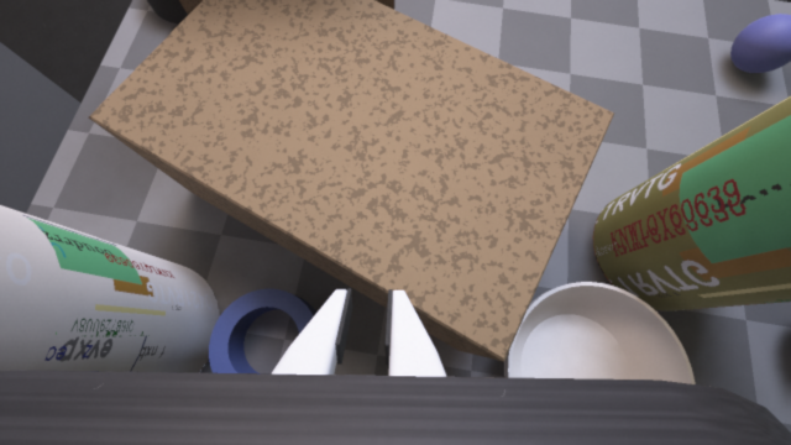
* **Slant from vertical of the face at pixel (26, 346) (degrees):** 0 deg
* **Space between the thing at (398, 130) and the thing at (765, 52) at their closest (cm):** 15.8 cm
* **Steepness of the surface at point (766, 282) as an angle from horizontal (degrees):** 90 deg
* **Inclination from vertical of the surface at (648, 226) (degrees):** 0 deg
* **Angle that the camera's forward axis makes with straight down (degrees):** 17 deg
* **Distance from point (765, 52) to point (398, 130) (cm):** 24.5 cm
